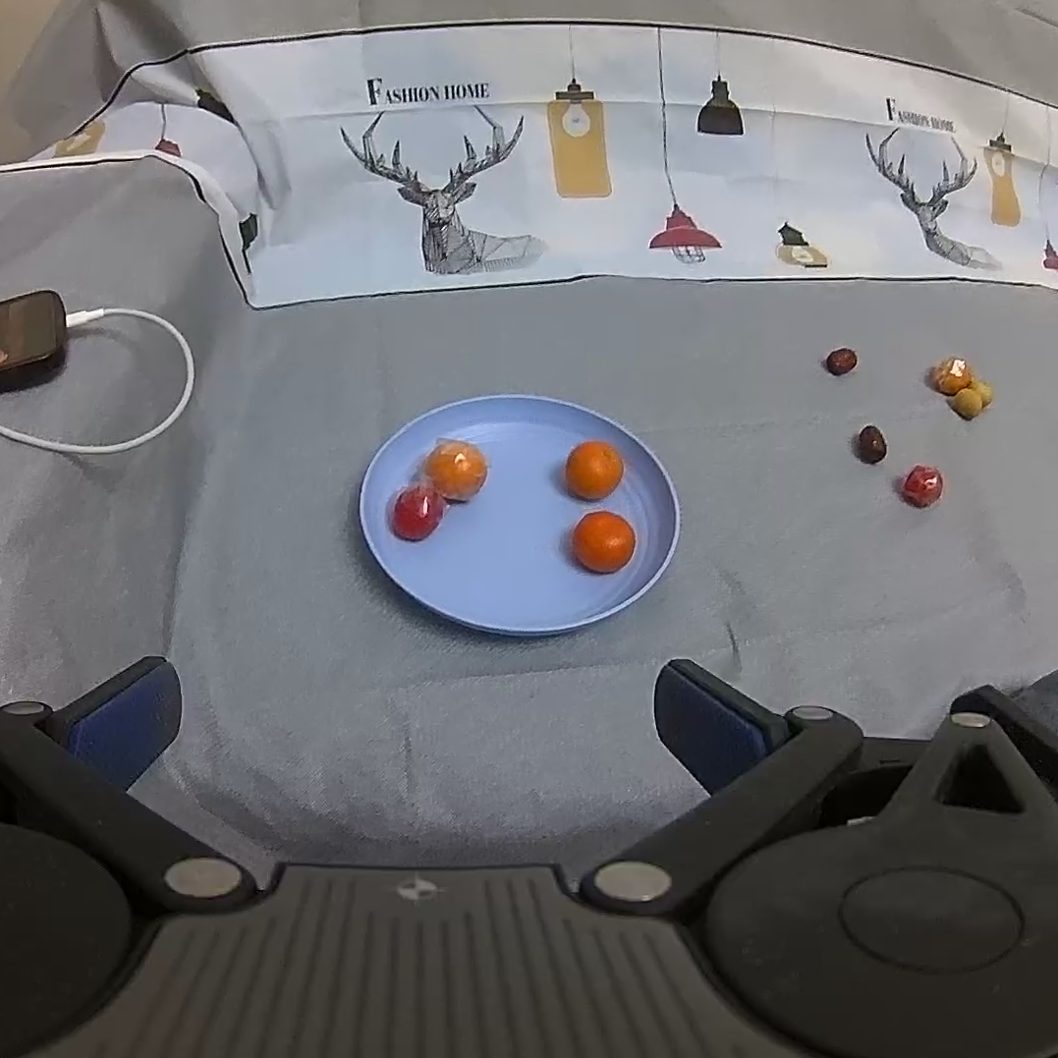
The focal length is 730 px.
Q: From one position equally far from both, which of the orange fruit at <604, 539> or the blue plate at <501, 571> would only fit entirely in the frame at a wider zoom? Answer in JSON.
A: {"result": "the blue plate"}
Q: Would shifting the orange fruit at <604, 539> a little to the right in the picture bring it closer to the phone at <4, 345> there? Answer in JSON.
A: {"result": "no"}
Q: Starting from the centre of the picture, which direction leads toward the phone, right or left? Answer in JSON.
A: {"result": "left"}
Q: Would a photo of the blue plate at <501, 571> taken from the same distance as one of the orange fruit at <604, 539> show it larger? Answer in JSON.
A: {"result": "yes"}
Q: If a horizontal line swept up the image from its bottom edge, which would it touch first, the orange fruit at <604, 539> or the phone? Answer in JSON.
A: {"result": "the orange fruit"}
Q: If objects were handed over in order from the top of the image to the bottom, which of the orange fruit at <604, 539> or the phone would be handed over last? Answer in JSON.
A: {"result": "the orange fruit"}
